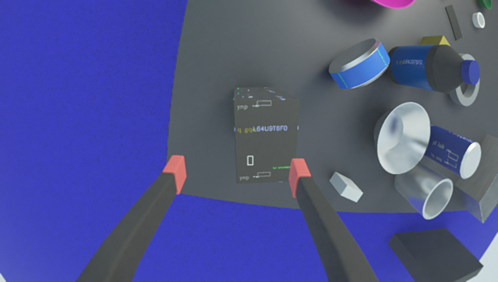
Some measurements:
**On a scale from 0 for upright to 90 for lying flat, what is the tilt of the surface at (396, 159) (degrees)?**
28

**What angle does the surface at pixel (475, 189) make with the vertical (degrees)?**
0

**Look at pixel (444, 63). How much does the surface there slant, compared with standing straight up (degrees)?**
33

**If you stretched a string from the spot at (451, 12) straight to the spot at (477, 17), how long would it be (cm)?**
10

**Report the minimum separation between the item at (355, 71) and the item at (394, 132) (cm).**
7

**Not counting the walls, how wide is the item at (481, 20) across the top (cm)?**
3

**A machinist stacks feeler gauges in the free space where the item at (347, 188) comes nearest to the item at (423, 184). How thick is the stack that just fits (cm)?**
11

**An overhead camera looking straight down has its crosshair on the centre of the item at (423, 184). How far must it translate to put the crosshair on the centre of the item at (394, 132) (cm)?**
12

